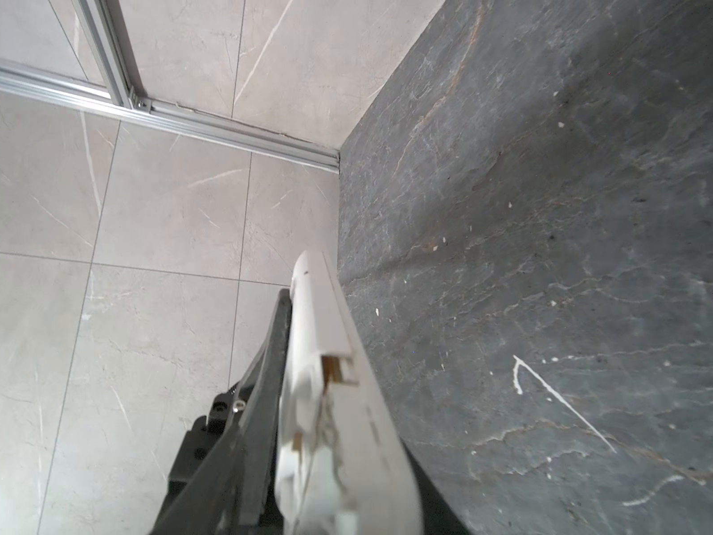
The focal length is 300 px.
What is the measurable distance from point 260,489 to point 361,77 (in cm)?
54.2

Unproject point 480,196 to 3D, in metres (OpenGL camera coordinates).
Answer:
(0.108, 0.060, -0.291)

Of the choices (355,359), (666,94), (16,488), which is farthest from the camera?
(16,488)

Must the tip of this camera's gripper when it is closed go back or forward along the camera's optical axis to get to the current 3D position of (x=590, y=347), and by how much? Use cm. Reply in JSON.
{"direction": "forward", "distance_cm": 11.1}

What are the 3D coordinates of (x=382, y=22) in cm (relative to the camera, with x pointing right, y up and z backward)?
(3.2, 31.3, -41.9)

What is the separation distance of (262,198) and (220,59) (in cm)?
23.7

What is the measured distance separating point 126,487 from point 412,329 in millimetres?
505

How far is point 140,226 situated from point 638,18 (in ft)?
2.079

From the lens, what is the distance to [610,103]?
0.691 feet

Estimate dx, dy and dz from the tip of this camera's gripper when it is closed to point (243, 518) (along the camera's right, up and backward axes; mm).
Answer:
(-25, -35, -10)

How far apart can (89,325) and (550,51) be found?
2.165 feet

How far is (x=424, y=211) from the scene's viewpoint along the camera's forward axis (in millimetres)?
359

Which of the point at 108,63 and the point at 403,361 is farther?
the point at 108,63

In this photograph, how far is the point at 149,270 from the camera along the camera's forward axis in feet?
1.609

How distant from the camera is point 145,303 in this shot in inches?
18.86

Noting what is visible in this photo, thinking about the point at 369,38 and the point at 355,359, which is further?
the point at 369,38

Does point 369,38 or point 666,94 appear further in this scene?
point 369,38

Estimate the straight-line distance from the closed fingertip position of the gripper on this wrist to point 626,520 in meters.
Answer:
0.193

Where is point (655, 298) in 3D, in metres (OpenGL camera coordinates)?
(0.153, -0.015, -0.182)

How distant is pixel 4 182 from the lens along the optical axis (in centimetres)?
41.3

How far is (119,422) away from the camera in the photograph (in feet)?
1.420

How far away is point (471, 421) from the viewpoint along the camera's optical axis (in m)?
0.270

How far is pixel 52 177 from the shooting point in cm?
44.5

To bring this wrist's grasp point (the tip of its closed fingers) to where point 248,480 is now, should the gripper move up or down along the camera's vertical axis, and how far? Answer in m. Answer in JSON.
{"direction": "down", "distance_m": 0.022}

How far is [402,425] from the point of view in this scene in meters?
0.350

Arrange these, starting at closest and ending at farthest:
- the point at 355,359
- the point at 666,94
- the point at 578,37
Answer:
the point at 355,359 → the point at 666,94 → the point at 578,37

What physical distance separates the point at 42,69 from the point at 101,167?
17.0 cm
